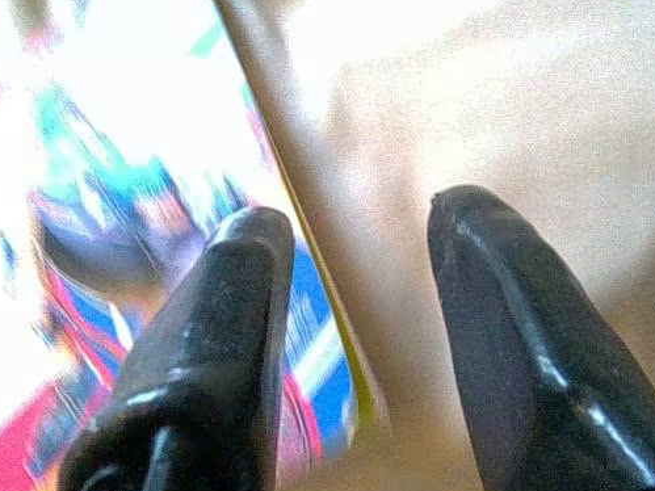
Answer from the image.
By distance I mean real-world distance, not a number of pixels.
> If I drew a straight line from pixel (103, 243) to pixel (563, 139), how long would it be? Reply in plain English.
Approximately 5.9 inches.
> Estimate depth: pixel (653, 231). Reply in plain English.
5.2 inches or so.
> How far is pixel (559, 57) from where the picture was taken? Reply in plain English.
Roughly 6.0 inches.
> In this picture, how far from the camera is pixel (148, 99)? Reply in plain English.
Approximately 7.7 inches.
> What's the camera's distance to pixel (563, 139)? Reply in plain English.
5.7 inches, roughly.
